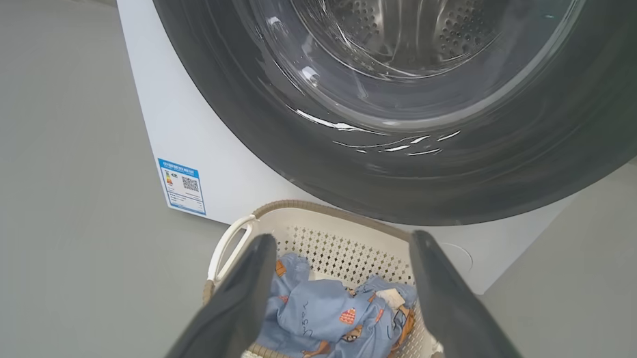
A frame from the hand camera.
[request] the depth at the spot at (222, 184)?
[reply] 52.0 centimeters.
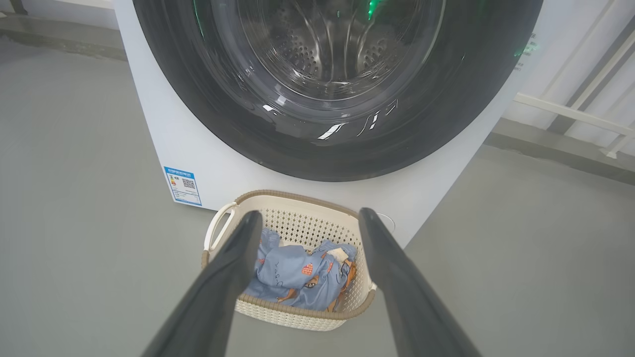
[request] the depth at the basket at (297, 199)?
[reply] 49.9 centimeters.
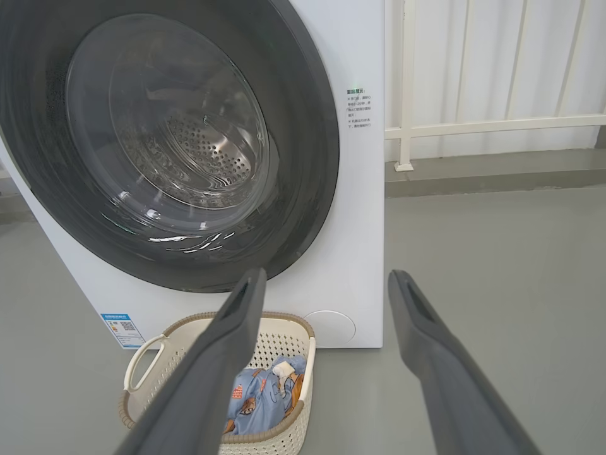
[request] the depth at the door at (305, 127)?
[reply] 35.6 centimeters.
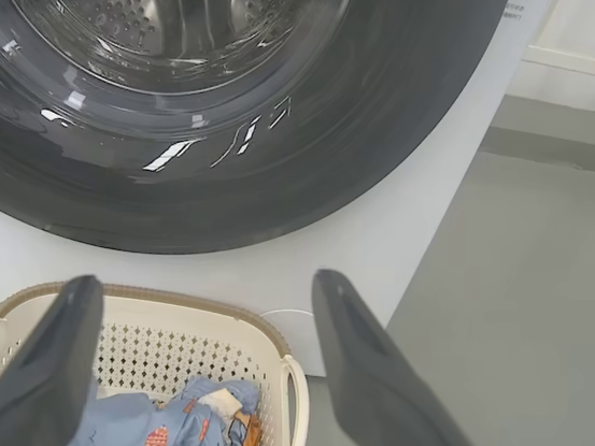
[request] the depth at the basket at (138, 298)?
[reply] 51.1 centimeters.
